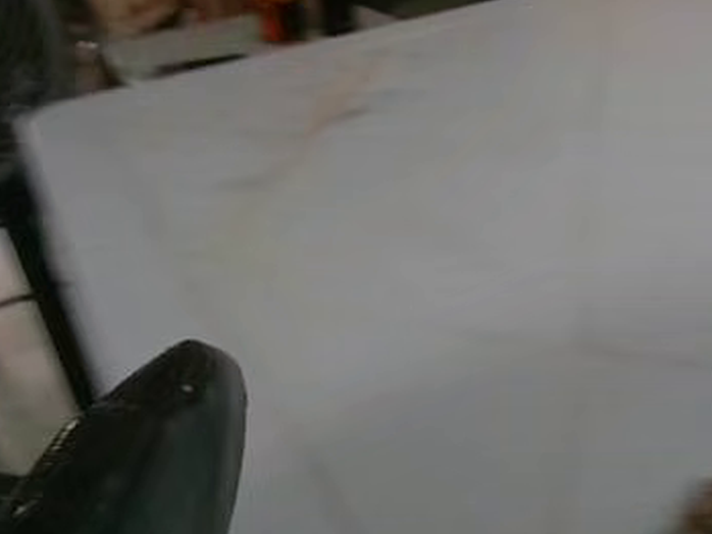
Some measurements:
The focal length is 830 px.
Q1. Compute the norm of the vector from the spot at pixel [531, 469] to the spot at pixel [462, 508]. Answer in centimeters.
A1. Looks like 1.5 centimeters.

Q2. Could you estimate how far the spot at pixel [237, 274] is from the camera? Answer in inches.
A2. Looks like 8.6 inches.

